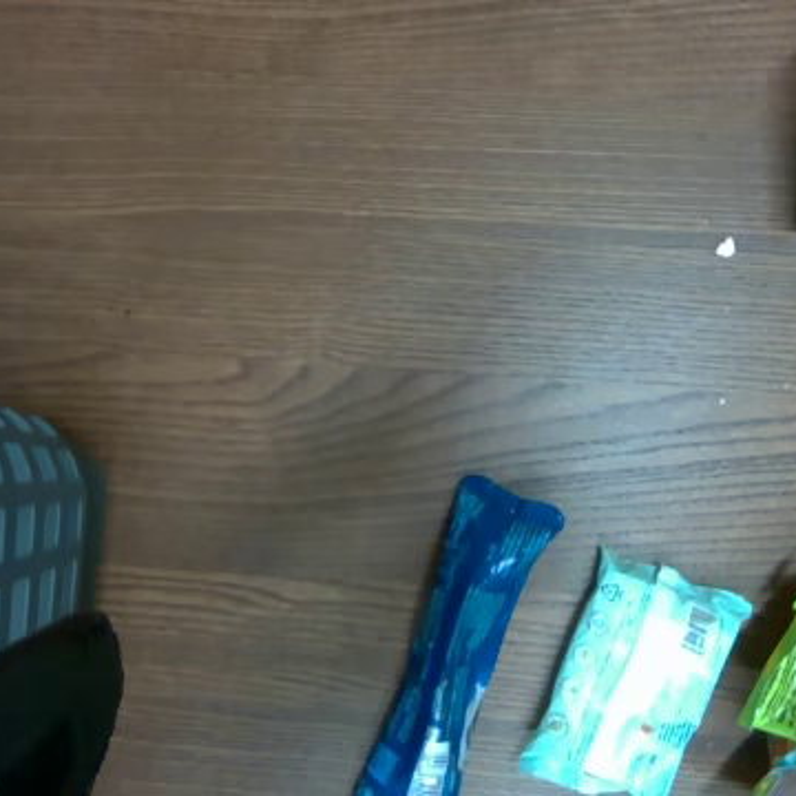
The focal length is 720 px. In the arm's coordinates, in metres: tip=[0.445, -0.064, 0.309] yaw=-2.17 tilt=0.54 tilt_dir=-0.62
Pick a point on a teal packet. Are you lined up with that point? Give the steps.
Teal packet: at (657, 629)
Where the gripper would land: (477, 511)
Gap right in the picture ≈ 0.094 m
Gap up in the picture ≈ -0.060 m
Picture right, in the arm's axes = (cos(yaw), sin(yaw)) = (cos(-2.17), sin(-2.17)) = (-0.564, -0.826)
Picture up, in the arm's axes = (-sin(yaw), cos(yaw)) = (0.826, -0.564)
Move = gap right × picture right + gap up × picture up = 0.094 × (-0.564, -0.826) + (-0.060) × (0.826, -0.564) = (-0.103, -0.044) m
New position = tip + move = (0.445, -0.064) + (-0.103, -0.044) = (0.342, -0.108) m
Distance to move = √((-0.103)² + (-0.044)²) = 0.112 m
Lined up (within 0.02 m)? 0.112 ≥ 0.02, so no
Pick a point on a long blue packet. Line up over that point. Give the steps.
Long blue packet: at (507, 527)
Where the gripper would land: (477, 511)
Gap right in the picture ≈ 0.016 m
Gap up in the picture ≈ -0.009 m
Picture right, in the arm's axes = (cos(yaw), sin(yaw)) = (cos(-2.17), sin(-2.17)) = (-0.564, -0.826)
Picture up, in the arm's axes = (-sin(yaw), cos(yaw)) = (0.826, -0.564)
Move = gap right × picture right + gap up × picture up = 0.016 × (-0.564, -0.826) + (-0.009) × (0.826, -0.564) = (-0.016, -0.008) m
New position = tip + move = (0.445, -0.064) + (-0.016, -0.008) = (0.429, -0.072) m
Distance to move = √((-0.016)² + (-0.008)²) = 0.018 m
Lined up to begin with (within 0.02 m)? 0.018 < 0.02, so yes
